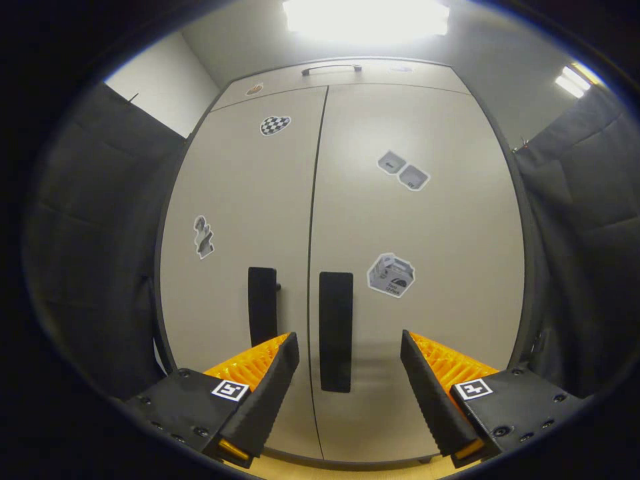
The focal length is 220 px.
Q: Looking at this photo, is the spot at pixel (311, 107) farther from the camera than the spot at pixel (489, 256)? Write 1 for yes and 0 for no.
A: 1
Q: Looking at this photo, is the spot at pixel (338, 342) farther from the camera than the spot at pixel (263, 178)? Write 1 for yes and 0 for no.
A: 0
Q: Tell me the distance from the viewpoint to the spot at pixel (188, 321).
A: Roughly 9.5 in
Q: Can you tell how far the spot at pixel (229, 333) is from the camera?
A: Roughly 8.9 in
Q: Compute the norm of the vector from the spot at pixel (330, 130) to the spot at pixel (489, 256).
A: Roughly 10.1 in
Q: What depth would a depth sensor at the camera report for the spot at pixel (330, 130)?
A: Roughly 9.7 in
